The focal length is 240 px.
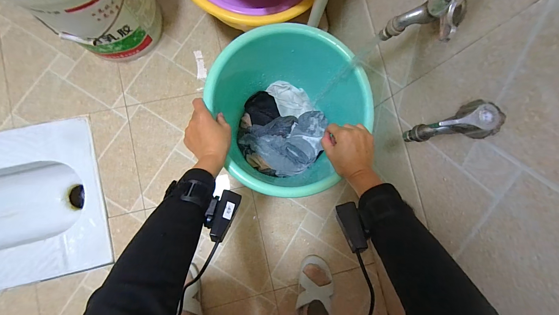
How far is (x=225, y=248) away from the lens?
68.5cm

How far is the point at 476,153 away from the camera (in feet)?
1.013

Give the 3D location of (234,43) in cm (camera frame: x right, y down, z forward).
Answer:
(-8.2, -20.6, 43.6)

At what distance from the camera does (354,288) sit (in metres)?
0.677

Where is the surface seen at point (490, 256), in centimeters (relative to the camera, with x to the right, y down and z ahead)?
(28.3, 13.3, 32.2)

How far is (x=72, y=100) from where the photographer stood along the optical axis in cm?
68.4

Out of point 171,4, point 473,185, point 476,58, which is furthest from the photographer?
point 171,4

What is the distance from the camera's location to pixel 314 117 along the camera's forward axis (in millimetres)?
624

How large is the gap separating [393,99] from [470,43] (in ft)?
0.556

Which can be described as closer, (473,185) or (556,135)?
(556,135)

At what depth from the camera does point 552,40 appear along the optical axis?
213 millimetres

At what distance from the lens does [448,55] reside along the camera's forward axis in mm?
319

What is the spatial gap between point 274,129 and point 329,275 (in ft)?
1.411

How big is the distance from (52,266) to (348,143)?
821 mm

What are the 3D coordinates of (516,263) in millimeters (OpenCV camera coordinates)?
(286, 128, 290)

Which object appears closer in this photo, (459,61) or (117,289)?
(117,289)

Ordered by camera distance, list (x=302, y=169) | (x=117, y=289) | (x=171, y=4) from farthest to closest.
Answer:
1. (x=171, y=4)
2. (x=302, y=169)
3. (x=117, y=289)

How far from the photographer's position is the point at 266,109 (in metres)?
0.652

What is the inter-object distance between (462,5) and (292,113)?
0.424m

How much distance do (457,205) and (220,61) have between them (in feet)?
1.479

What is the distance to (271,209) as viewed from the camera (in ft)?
2.256

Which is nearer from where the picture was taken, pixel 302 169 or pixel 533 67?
pixel 533 67

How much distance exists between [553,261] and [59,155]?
99.6 centimetres
